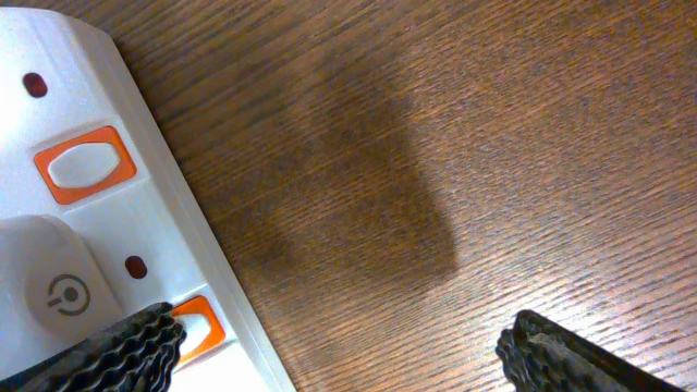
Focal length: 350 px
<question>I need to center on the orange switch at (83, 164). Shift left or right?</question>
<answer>left</answer>
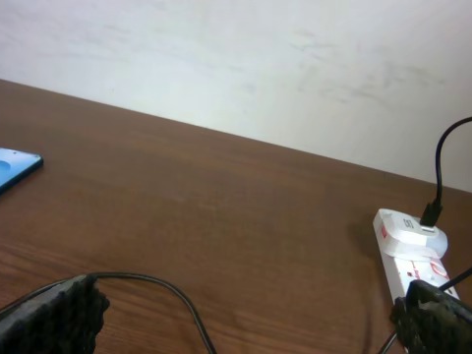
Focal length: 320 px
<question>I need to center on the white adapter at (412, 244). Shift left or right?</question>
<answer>right</answer>
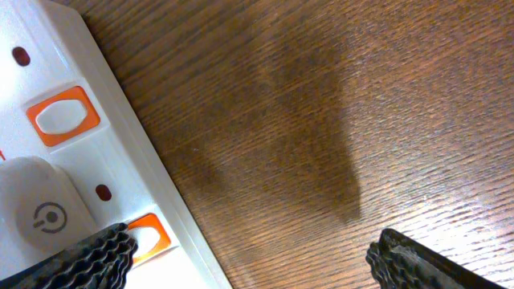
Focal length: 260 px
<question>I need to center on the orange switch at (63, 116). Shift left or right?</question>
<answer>left</answer>
